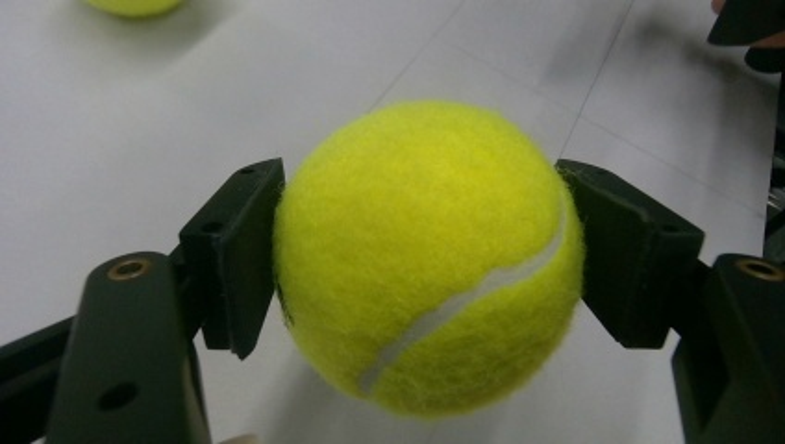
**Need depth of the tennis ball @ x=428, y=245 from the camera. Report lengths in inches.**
2.2 in

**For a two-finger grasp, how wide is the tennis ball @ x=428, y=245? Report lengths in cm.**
5.3 cm

